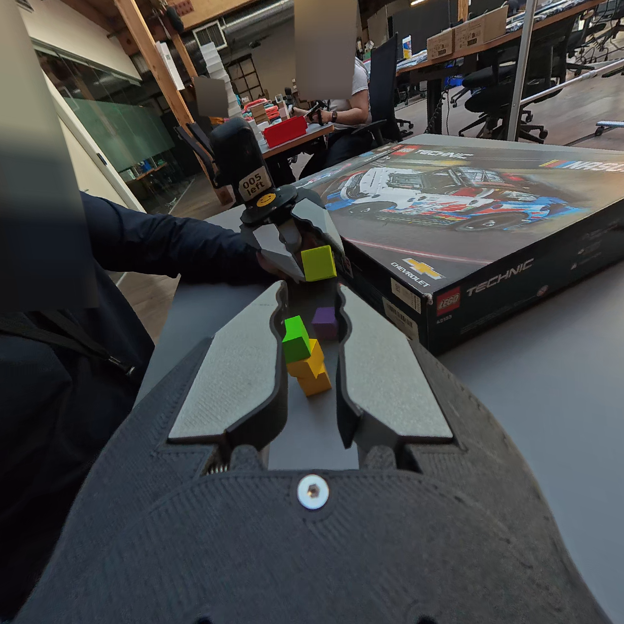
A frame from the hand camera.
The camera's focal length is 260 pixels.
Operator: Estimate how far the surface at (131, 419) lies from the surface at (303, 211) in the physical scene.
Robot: 24.9 cm.
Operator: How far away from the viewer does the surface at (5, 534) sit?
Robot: 31.4 cm.
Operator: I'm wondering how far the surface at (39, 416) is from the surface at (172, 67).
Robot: 455.3 cm.
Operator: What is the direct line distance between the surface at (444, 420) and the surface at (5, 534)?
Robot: 52.9 cm.
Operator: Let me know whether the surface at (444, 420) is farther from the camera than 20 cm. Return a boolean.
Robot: False
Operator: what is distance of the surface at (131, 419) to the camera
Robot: 6.7 cm.
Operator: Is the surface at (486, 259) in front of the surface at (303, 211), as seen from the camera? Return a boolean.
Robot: True
